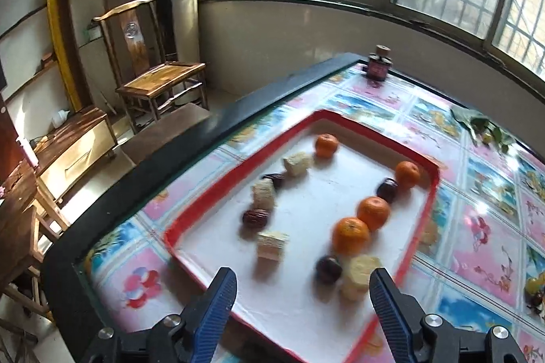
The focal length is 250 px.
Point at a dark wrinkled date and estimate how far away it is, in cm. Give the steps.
Location: (255, 218)
Endpoints: (241, 218), (268, 218)
Apparent span = 268 - 241 = 27 px
Actual span: about 2.8 cm
Depth = focal length * actual span / apparent span = 250 * 2.8 / 27 = 25.9 cm
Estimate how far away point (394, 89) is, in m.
0.533
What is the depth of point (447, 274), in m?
0.243
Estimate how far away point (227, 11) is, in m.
1.298
